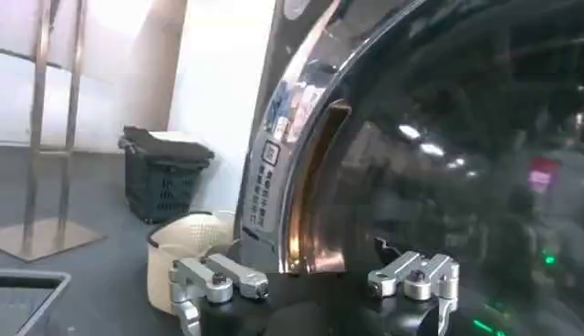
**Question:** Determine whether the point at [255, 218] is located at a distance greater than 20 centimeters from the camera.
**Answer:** yes

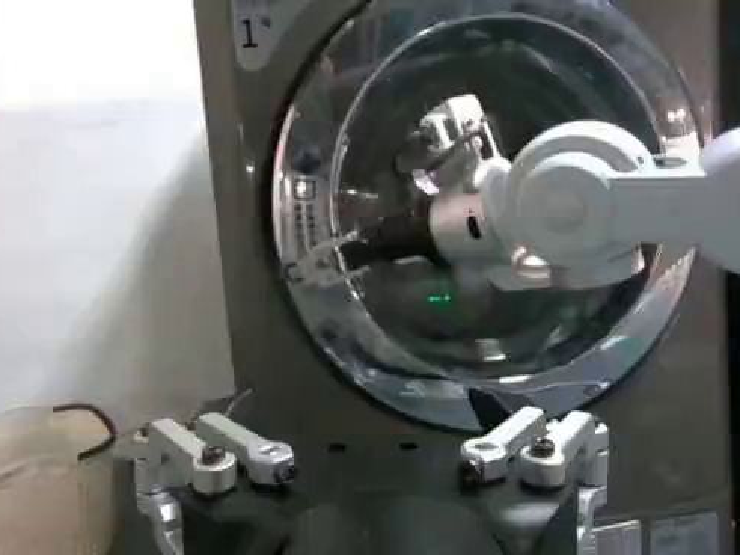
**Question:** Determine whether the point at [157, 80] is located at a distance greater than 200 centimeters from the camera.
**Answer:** no

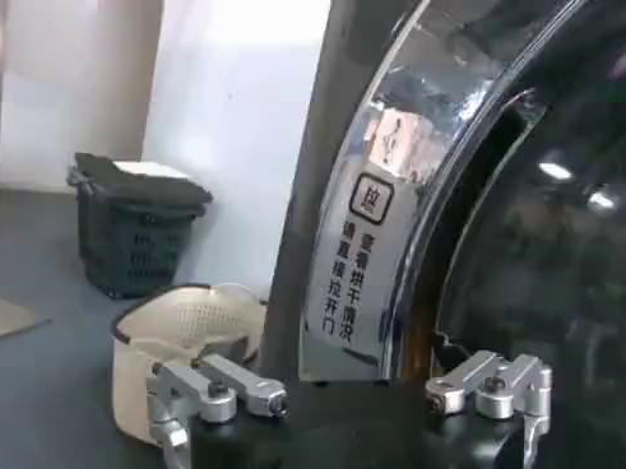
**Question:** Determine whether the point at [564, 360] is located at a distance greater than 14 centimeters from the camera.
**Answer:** yes

